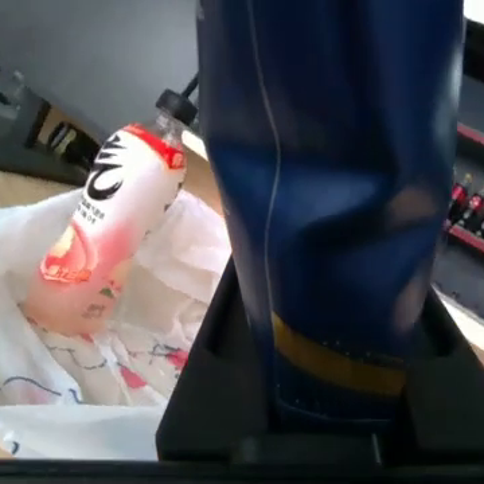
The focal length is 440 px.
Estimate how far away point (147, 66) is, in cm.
65.5
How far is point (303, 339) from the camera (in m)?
0.062
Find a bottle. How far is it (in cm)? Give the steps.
Location: (140, 166)
Endpoints: (81, 200), (145, 234)
Apparent span = √((145 - 81)² + (234 - 200)²) = 72 px
Actual span ≈ 5.5 cm
Distance = focal length · actual span / apparent span = 440 · 5.5 / 72 = 33.6 cm
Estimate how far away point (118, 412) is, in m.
0.259
